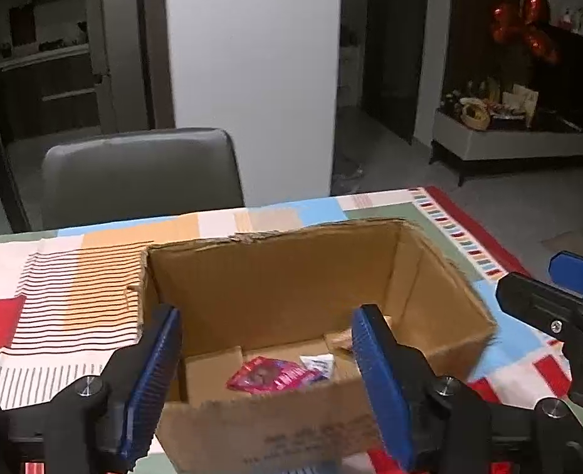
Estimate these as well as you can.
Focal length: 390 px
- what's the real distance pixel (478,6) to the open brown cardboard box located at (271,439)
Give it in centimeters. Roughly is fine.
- About 270 cm.
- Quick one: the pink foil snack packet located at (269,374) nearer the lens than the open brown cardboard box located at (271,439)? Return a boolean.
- False
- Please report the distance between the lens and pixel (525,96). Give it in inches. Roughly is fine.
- Roughly 86 in.
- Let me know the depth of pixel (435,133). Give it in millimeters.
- Around 2443 mm.
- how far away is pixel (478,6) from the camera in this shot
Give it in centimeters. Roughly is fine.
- 199 cm, roughly.
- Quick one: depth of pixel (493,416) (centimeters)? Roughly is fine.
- The depth is 7 cm.
